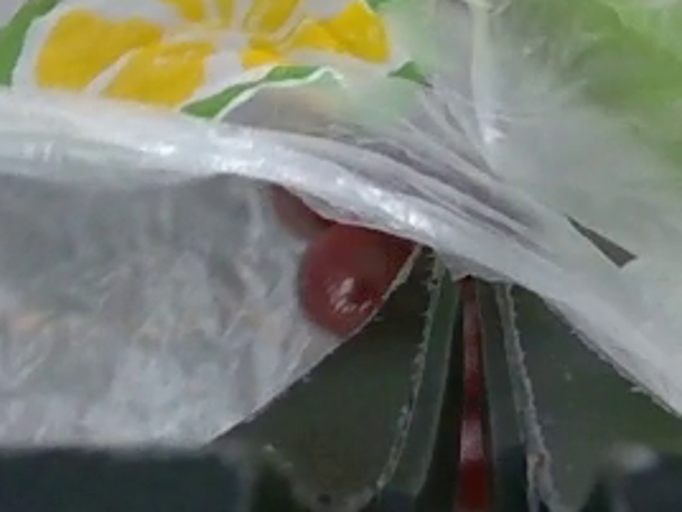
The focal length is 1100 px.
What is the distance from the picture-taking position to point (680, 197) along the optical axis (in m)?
0.13

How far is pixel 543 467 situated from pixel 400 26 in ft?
0.22

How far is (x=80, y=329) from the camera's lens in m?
0.24

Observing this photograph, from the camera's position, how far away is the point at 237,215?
23.8 cm

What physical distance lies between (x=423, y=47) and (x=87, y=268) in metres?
0.13

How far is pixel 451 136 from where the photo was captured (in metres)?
0.12

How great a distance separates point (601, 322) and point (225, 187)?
0.14 metres

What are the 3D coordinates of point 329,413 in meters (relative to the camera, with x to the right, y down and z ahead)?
(0.000, 0.012, 0.088)

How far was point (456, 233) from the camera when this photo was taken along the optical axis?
11.5 cm

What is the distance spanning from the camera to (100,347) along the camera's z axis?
242 millimetres

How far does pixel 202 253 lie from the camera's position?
239 mm

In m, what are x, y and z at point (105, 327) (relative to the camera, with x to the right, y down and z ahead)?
(-0.048, 0.014, 0.242)

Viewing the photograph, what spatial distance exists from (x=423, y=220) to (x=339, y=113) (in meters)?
0.01

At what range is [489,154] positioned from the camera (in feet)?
0.40

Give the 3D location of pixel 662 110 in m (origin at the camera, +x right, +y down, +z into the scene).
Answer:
(0.038, -0.017, 0.126)

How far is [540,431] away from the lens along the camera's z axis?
3.21 inches

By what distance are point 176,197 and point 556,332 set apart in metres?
0.14
